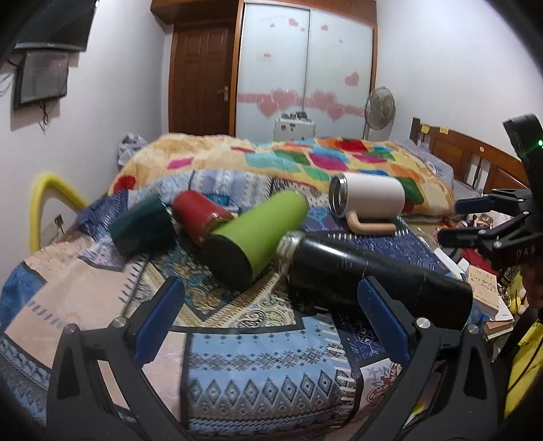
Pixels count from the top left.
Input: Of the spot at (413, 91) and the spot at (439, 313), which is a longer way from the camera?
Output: spot at (413, 91)
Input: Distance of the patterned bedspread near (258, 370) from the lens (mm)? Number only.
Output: 136
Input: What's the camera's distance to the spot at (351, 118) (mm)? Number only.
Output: 2044
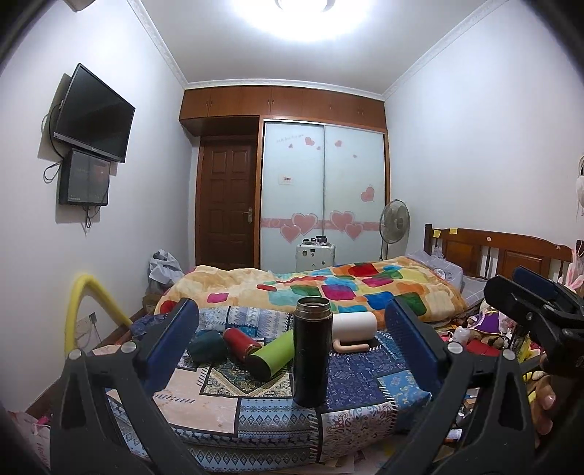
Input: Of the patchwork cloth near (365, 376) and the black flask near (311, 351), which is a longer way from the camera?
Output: patchwork cloth
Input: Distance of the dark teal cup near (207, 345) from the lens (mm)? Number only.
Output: 445
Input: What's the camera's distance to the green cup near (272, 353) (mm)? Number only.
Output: 427
